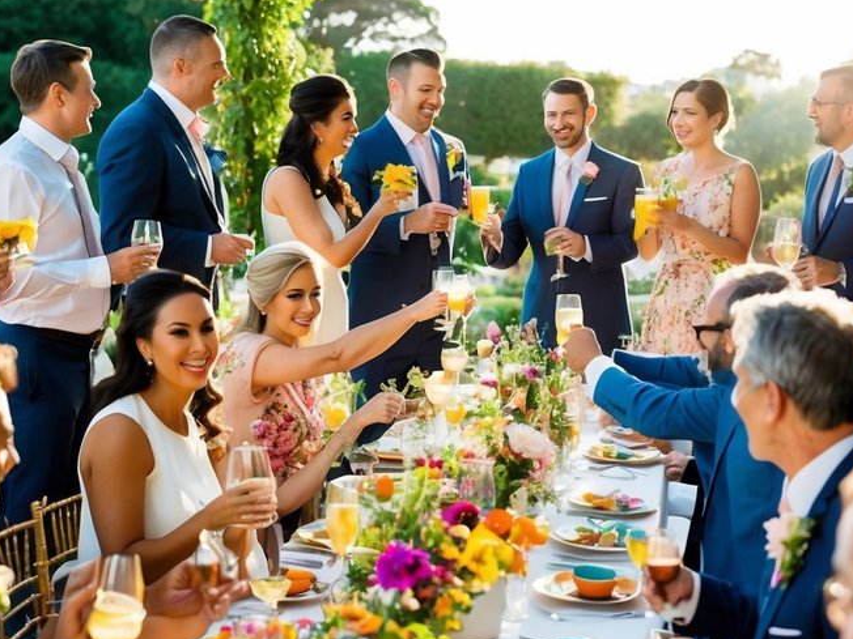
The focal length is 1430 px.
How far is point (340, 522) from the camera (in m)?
2.604
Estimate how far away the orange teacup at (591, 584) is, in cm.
303.9
